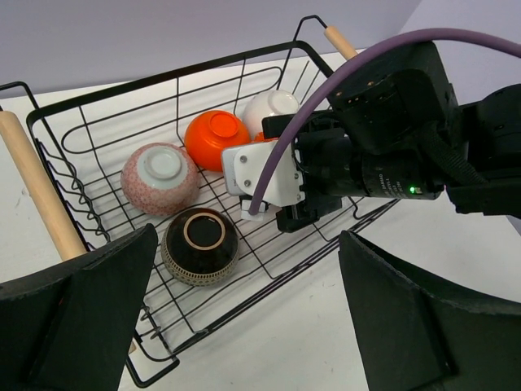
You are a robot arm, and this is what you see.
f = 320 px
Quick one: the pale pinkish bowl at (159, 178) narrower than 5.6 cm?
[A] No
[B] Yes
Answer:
[A]
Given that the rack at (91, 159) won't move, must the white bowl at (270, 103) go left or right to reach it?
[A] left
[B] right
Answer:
[A]
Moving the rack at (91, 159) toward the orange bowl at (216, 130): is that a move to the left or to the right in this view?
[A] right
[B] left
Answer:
[A]
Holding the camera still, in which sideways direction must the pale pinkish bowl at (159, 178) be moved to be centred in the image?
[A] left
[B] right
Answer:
[B]
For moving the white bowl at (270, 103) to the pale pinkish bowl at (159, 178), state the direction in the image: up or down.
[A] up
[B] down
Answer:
[B]
